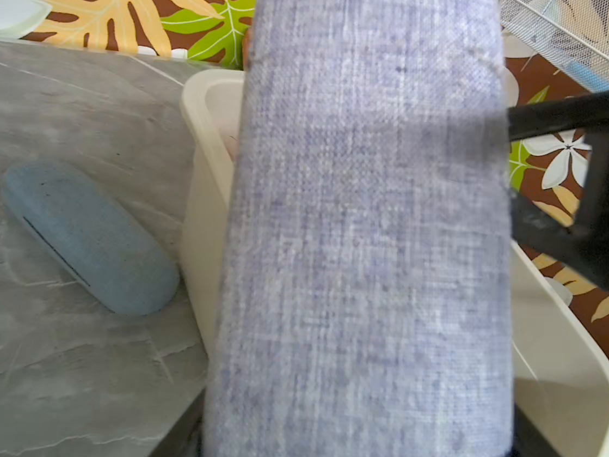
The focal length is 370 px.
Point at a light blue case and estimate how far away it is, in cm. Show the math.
Pixel: (89, 233)
Endpoints: (18, 165), (163, 305)
Size in pixels = sqrt((163 - 18)^2 + (305 - 165)^2) = 202 px
Actual size ≈ 16.0 cm
Depth = focal length * actual size / size in pixels = 370 * 16.0 / 202 = 29.3 cm
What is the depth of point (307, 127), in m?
0.073
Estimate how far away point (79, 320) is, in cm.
27.8
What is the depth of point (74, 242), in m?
0.279
